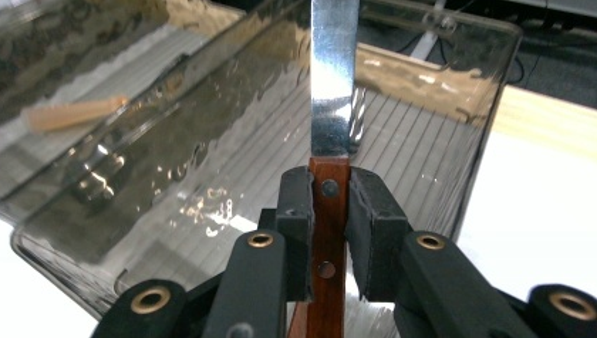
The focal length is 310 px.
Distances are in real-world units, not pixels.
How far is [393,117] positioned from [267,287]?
0.758 ft

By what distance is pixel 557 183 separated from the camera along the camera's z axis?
216 millimetres

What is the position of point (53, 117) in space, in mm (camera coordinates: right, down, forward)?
(-208, -44, 258)

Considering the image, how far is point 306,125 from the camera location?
0.257 metres

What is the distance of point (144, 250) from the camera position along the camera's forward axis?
19.8 cm

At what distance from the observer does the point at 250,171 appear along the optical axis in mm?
231

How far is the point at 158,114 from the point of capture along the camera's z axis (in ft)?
0.605

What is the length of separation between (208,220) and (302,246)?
15.2 centimetres

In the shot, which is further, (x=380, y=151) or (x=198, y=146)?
(x=380, y=151)

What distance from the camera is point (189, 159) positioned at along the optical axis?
20.9 centimetres

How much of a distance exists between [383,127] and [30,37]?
1.007 ft

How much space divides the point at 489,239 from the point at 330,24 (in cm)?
17.7

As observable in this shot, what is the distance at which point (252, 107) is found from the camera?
238 millimetres

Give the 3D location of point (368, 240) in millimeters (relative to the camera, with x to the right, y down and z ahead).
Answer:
(17, 17, 73)

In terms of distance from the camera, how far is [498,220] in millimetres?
201

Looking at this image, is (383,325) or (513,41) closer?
(383,325)

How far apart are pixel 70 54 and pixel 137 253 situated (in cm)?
21.7

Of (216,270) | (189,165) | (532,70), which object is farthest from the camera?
(532,70)

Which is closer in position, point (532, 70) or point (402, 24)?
point (402, 24)

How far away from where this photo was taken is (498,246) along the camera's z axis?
0.191 m

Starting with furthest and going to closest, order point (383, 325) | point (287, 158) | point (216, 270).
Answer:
point (287, 158), point (216, 270), point (383, 325)

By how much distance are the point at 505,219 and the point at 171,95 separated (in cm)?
22.8

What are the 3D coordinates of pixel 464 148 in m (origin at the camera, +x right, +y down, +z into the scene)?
(0.128, -0.016, 0.239)
